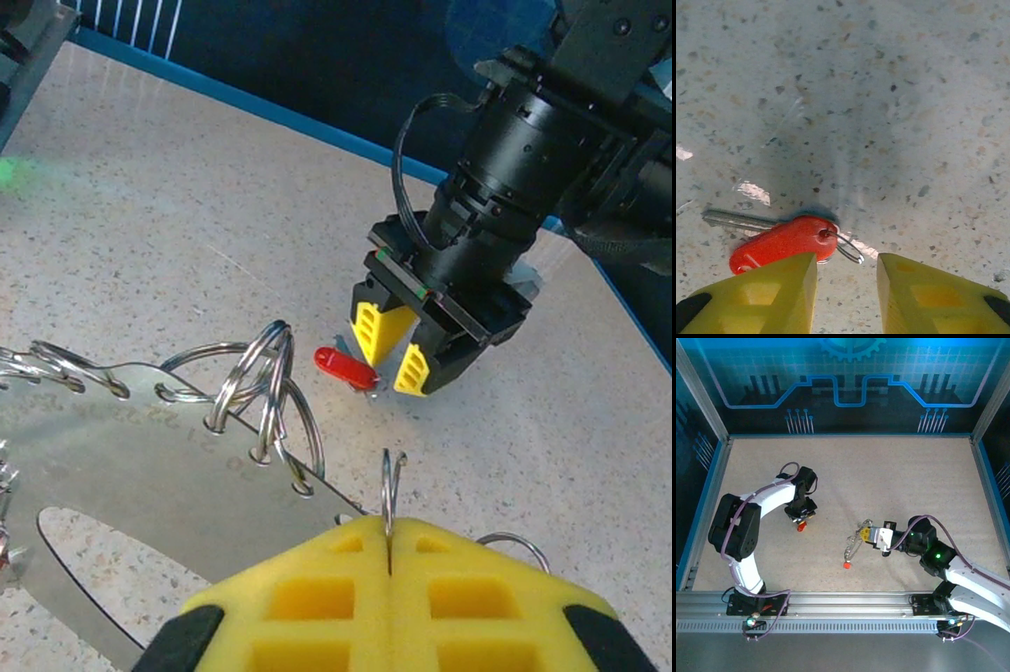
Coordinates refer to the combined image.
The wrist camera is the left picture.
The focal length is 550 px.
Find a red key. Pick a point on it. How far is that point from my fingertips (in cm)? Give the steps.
Where the fingertips would meet: at (390, 545), depth ≈ 9.3 cm
Red key: at (343, 367), depth ≈ 38.4 cm
Ahead = object depth - fingertip depth = 38.4 - 9.3 = 29.1 cm
Right of the fingertips ≈ -2.9 cm
Down from the fingertips ≈ -1.7 cm
Distance = sqrt(ahead^2 + right^2 + down^2) = sqrt(29.1^2 + (-2.9)^2 + (-1.7)^2) = 29.3 cm
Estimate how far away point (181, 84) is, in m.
0.580
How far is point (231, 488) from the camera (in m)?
0.111
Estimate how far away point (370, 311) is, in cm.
33.8
